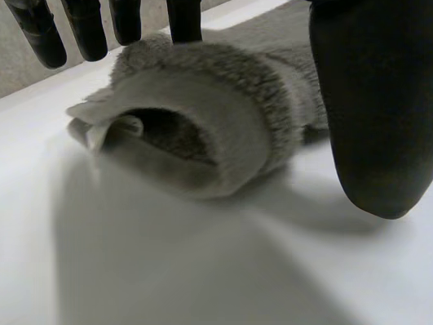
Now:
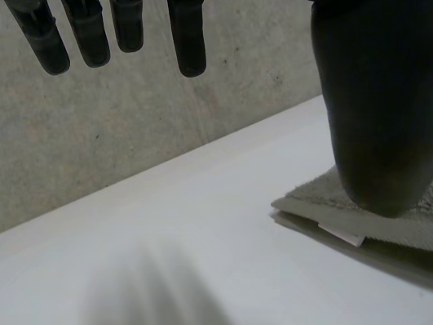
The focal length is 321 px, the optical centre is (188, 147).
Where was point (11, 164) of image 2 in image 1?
out of view
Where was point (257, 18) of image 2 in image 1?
out of view
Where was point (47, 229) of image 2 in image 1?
[19, 99]
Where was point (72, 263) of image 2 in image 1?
[49, 112]
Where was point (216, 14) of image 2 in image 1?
out of view
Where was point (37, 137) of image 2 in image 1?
out of view
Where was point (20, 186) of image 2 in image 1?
out of view
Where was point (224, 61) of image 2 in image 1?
out of view
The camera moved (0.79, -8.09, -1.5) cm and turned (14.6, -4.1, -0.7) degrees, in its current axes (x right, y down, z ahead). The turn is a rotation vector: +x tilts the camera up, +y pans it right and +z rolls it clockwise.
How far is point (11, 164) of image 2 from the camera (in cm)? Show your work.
Same point in image 1: out of view, so can't triangulate
Depth ≈ 58.3 cm
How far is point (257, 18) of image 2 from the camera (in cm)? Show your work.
Same point in image 1: out of view, so can't triangulate
Depth ≈ 70.5 cm
